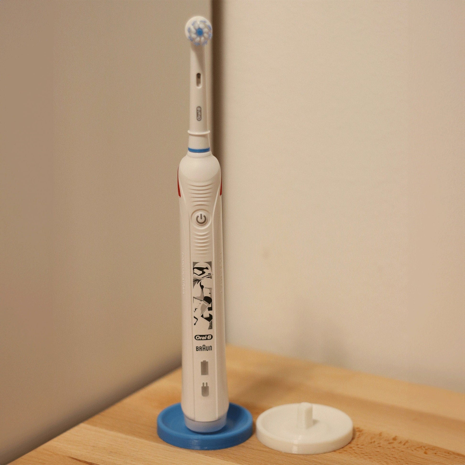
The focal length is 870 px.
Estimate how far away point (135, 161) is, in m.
0.59
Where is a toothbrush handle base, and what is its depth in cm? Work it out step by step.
Position in the image: (205, 424)
Opposite edges: (186, 425), (225, 423)
Size in the image = √((225 − 186)² + (425 − 423)²) = 39 px
Actual size ≈ 2.4 cm
Depth = focal length × actual size ÷ size in the image = 870 × 2.4 ÷ 39 = 53.5 cm
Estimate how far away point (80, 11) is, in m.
0.54
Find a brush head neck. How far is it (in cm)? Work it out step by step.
Position in the image: (197, 86)
Opposite edges: (197, 16), (199, 154)
Size in the image = √((199 − 197)² + (154 − 16)²) = 138 px
Actual size ≈ 7.9 cm
Depth = focal length × actual size ÷ size in the image = 870 × 7.9 ÷ 138 = 49.8 cm
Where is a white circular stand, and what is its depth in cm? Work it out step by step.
Position in the image: (304, 428)
Opposite edges: (257, 427), (353, 429)
Size in the image = √((353 − 257)² + (429 − 427)²) = 96 px
Actual size ≈ 5.9 cm
Depth = focal length × actual size ÷ size in the image = 870 × 5.9 ÷ 96 = 53.5 cm
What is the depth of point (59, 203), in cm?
53.3
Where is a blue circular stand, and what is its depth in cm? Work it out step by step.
Position in the image: (204, 440)
Opposite edges: (156, 429), (251, 429)
Size in the image = 251 − 156 = 95 px
Actual size ≈ 5.8 cm
Depth = focal length × actual size ÷ size in the image = 870 × 5.8 ÷ 95 = 53.1 cm
